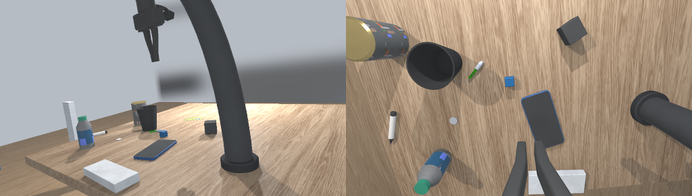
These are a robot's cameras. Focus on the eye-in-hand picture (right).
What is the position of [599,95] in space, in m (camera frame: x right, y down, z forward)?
(0.205, -0.007, 0.451)

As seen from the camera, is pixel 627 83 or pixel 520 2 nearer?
pixel 520 2

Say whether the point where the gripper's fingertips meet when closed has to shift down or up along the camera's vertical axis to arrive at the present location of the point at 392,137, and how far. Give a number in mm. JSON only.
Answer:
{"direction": "down", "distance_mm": 53}

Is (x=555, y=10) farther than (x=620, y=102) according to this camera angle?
No

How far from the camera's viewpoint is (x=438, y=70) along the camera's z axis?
41.1 centimetres

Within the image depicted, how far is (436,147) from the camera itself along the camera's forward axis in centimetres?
48.2

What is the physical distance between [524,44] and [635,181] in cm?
51.7

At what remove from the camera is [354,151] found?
4.385 ft

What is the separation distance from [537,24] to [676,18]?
319mm

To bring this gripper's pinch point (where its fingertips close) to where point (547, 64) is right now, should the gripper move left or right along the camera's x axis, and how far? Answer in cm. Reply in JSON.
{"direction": "right", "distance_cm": 5.8}

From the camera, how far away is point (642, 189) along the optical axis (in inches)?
59.29

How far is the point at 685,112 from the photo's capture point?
34.1 centimetres

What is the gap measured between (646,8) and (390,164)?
5.824 feet

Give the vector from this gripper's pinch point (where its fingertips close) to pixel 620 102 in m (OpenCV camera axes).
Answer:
(0.252, -0.037, 0.286)

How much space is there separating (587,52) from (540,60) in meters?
0.112

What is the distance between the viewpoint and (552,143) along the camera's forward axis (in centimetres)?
47.8

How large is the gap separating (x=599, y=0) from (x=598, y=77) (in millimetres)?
171

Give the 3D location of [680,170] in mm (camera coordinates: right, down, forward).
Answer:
(481, 216, 524)

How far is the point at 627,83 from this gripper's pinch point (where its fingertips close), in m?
0.388

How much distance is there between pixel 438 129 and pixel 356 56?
233 mm

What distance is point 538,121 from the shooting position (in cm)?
45.8

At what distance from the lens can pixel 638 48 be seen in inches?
16.56

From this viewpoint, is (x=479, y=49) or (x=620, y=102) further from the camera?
(x=620, y=102)

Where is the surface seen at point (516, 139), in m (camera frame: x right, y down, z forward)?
(-0.006, 0.114, 0.482)

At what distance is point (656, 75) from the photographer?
44.0 centimetres
